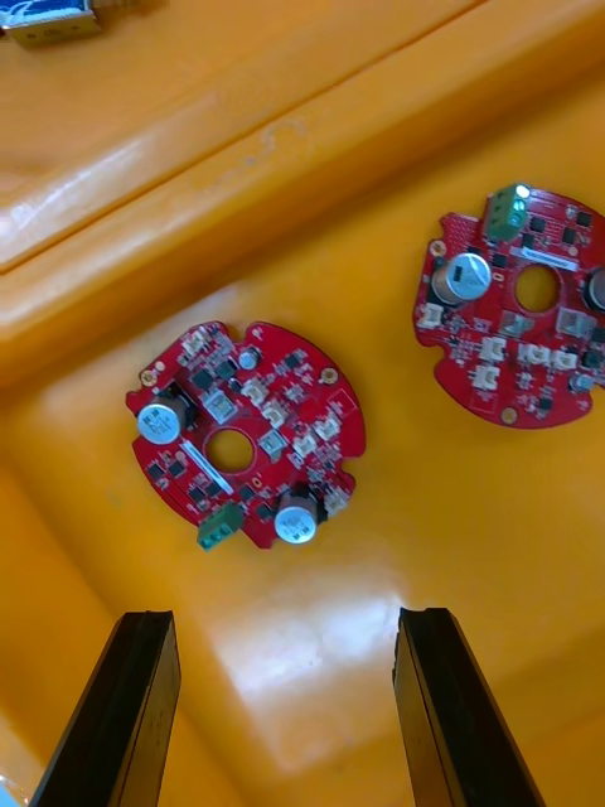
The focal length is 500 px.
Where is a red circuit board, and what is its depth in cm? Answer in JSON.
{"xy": [290, 382], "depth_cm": 18.6}
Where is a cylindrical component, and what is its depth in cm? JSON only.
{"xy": [466, 275], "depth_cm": 16.9}
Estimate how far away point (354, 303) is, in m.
0.193
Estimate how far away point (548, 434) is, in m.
0.208
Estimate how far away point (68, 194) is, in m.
0.123
